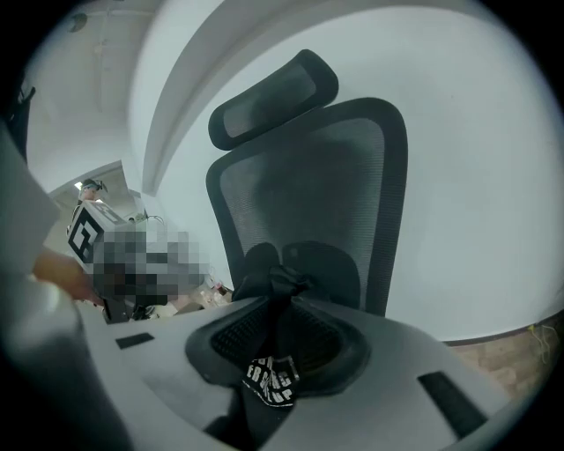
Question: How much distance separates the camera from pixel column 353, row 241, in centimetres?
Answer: Around 24.2 cm.

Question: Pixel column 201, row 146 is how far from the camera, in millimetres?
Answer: That's 502 mm.

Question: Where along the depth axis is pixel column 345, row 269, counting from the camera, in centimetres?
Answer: Looks like 24.4 cm.

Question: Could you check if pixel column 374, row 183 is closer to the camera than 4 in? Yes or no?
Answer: No.

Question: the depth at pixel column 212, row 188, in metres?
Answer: Pixel column 212, row 188 sits about 0.391 m away.

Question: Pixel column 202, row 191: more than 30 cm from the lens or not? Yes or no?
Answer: Yes.

